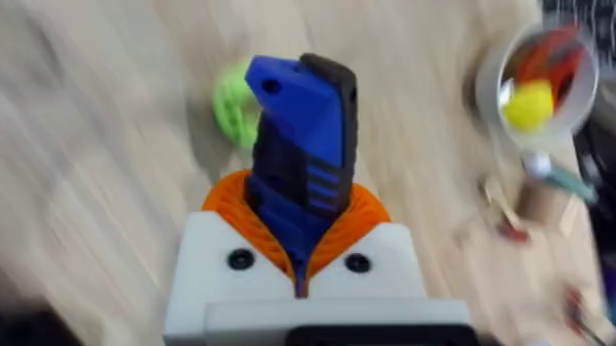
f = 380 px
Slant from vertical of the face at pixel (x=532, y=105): 70 deg
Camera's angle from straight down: 24 deg
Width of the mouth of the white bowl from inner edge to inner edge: 6 inches
